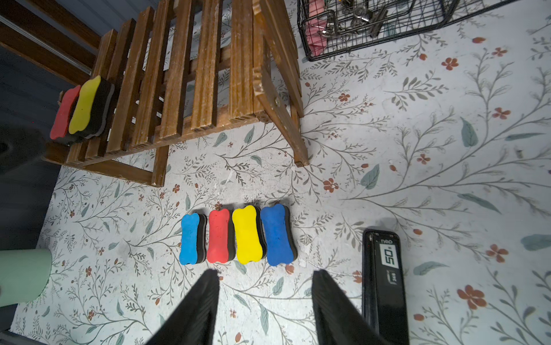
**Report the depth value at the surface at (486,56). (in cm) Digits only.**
23.8

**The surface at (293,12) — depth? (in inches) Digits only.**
14.9

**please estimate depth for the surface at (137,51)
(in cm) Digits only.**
26.0

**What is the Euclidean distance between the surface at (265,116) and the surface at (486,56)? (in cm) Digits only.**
29.7

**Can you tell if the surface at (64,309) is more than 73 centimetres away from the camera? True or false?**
false

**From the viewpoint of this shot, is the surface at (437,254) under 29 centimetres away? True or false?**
true

